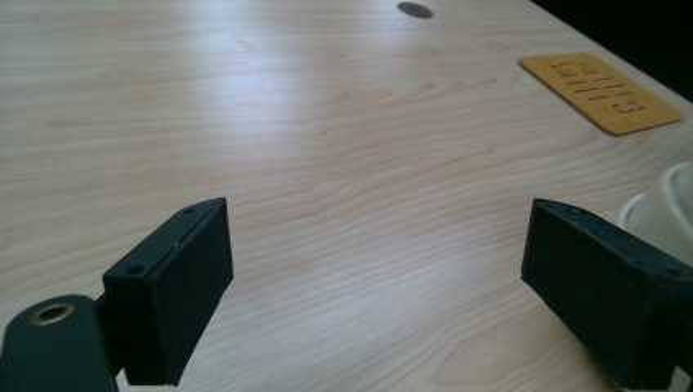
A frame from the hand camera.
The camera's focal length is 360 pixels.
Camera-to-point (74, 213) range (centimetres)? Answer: 19.0 cm
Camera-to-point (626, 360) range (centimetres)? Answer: 6.5 cm
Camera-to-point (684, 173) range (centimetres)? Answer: 14.9 cm
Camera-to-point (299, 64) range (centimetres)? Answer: 32.6 cm
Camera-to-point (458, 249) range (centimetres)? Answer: 22.0 cm
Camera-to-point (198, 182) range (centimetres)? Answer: 21.8 cm
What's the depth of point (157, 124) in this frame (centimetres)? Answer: 24.3 cm
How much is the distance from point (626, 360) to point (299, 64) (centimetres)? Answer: 31.7 cm
